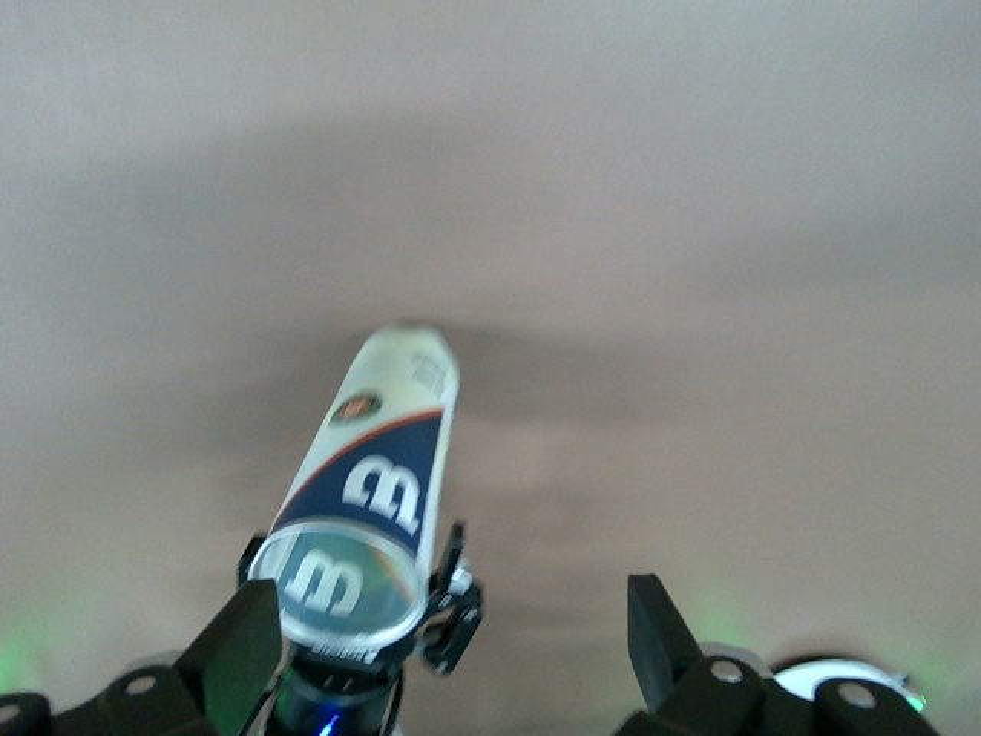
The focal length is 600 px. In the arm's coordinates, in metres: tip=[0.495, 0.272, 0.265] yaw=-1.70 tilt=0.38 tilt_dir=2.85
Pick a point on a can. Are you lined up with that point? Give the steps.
Can: pixel (376, 462)
Where the gripper would land: (498, 271)
Error right in the picture ≈ -0.050 m
Error up in the picture ≈ -0.039 m
Picture right, in the arm's axes = (cos(yaw), sin(yaw)) = (cos(-1.70), sin(-1.70)) = (-0.129, -0.992)
Picture up, in the arm's axes = (-sin(yaw), cos(yaw)) = (0.992, -0.129)
Move = error right * picture right + error up * picture up = -0.050 * (-0.129, -0.992) + (-0.039) * (0.992, -0.129) = (-0.032, 0.055) m
New position = tip + move = (0.495, 0.272) + (-0.032, 0.055) = (0.463, 0.327) m
Distance to move = sqrt((-0.032)^2 + 0.055^2) = 0.064 m
Lined up (within 0.02 m)? 0.064 >= 0.02, so no
